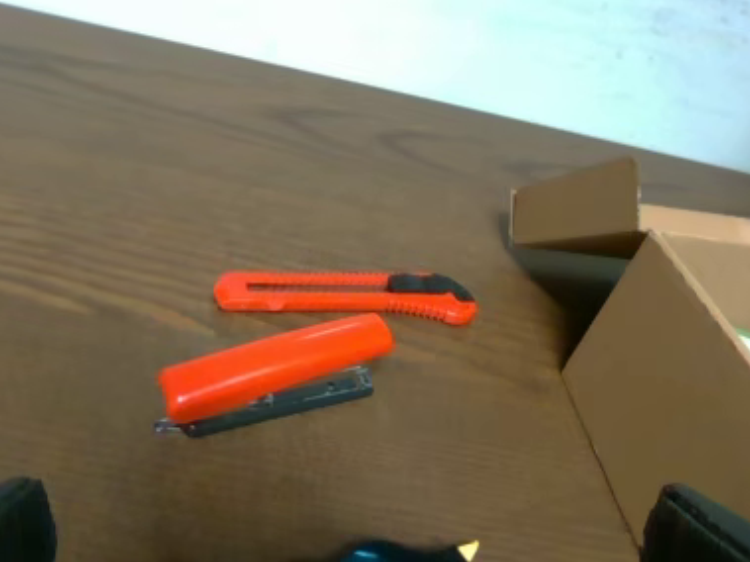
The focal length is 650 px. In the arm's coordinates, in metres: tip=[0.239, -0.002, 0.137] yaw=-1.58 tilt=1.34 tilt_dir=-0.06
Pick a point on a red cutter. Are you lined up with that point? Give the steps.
Red cutter: pixel (422, 295)
Where the gripper would land if lowered straight down: below the image
Error right in the image: about 0.073 m
Error up in the image: about 0.225 m
Image right, in the arm's axes = (cos(yaw), sin(yaw)) = (cos(-1.58), sin(-1.58)) = (-0.009, -1.000)
Image up, in the arm's axes = (-sin(yaw), cos(yaw)) = (1.000, -0.009)
Move = error right * image right + error up * image up = 0.073 * (-0.009, -1.000) + 0.225 * (1.000, -0.009) = (0.224, -0.075) m
Goal = tip + move = (0.239, -0.002) + (0.224, -0.075) = (0.463, -0.077) m
Distance to move = sqrt(0.224^2 + (-0.075)^2) = 0.236 m
Lined up (within 0.02 m)? 0.236 >= 0.02, so no
